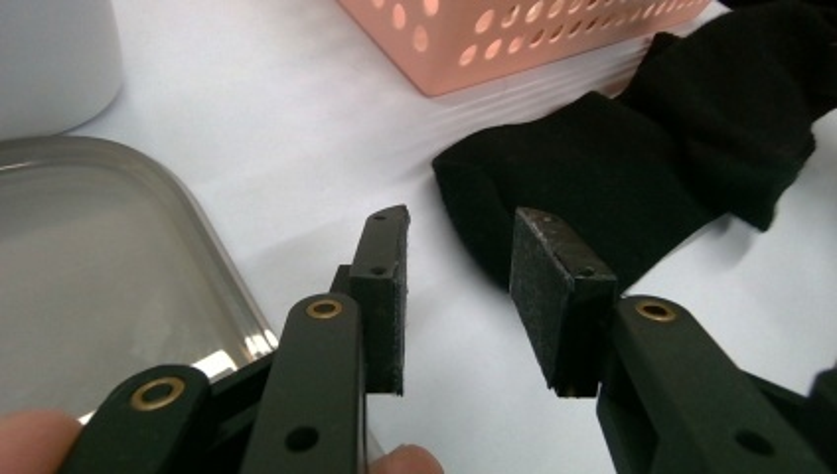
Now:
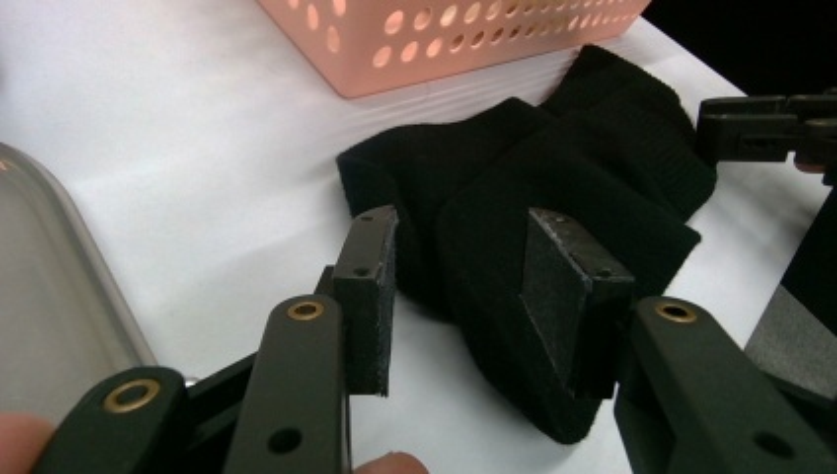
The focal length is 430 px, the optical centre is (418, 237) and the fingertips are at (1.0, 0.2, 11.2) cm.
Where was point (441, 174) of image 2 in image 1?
[528, 173]
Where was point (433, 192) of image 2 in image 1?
[526, 191]
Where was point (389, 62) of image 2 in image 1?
[473, 60]
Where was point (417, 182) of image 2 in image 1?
[508, 182]
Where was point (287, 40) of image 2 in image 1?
[368, 39]
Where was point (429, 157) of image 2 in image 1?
[518, 157]
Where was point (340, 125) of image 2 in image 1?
[426, 124]
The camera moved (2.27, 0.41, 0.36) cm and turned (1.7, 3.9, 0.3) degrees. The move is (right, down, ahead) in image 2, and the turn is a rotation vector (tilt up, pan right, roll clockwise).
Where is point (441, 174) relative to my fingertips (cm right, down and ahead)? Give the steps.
In image 1: (528, 173)
Lens distortion: small
Without the rotation = (528, 173) rotated by (-1.7, -3.9, -0.3) degrees = (497, 186)
Shift in x = 497 − 441 = 56 px
Pixels from centre = 497 − 418 = 79 px
Depth = (focal length × move right − pixels from centre × move ahead) ÷ shift = (430 × 2.27 − 79 × 0.36) ÷ 56 = (976.1 − 28.44) ÷ 56 = 947.66 ÷ 56 = 16.9 cm
Right of the camera = (x − centre x) × depth ÷ focal length = (441 − 418) × 16.9 ÷ 430 = 0.9 cm
Down from the camera = (y − centre y) × depth ÷ focal length = (174 − 237) × 16.9 ÷ 430 = -2.5 cm
Offset = (right, down, depth) − fingertips = (0.9, -2.5, 16.9) − (1.0, 0.2, 11.2) = (-0.1, -2.7, 5.7) cm
Is that point where the fingertips would close? no
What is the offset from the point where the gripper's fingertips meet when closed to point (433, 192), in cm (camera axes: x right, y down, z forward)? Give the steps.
In image 1: (526, 191)
Lens distortion: small
Without the rotation = (526, 191) rotated by (-1.7, -3.9, -0.3) degrees = (495, 204)
Shift in x = 495 − 433 = 62 px
Pixels from centre = 495 − 418 = 77 px
Depth = (focal length × move right − pixels from centre × move ahead) ÷ shift = (430 × 2.27 − 77 × 0.36) ÷ 62 = (976.1 − 27.72) ÷ 62 = 948.38 ÷ 62 = 15.3 cm
Right of the camera = (x − centre x) × depth ÷ focal length = (433 − 418) × 15.3 ÷ 430 = 0.5 cm
Down from the camera = (y − centre y) × depth ÷ focal length = (192 − 237) × 15.3 ÷ 430 = -1.6 cm
Offset = (right, down, depth) − fingertips = (0.5, -1.6, 15.3) − (1.0, 0.2, 11.2) = (-0.5, -1.8, 4.1) cm
Is that point where the fingertips would close? no
